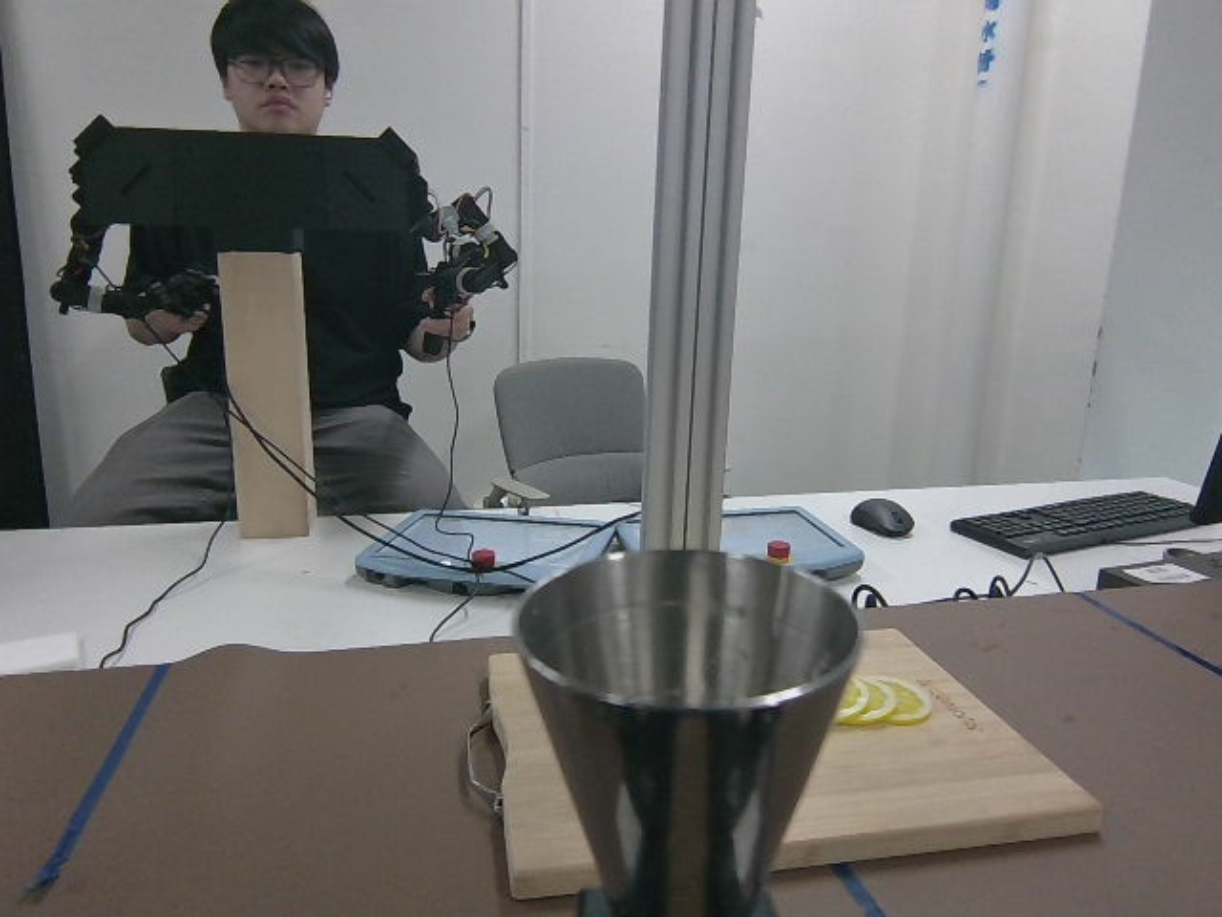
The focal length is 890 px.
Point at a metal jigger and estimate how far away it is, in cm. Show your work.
Position in the image: (722, 740)
Edges: (550, 733), (823, 733)
Span in the image = 823 - 550 = 273 px
True span ≈ 4.8 cm
Distance = focal length · true span / span in the image = 890 · 4.8 / 273 = 15.6 cm
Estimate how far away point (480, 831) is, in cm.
48.8
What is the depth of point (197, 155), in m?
1.12
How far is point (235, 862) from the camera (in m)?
0.46
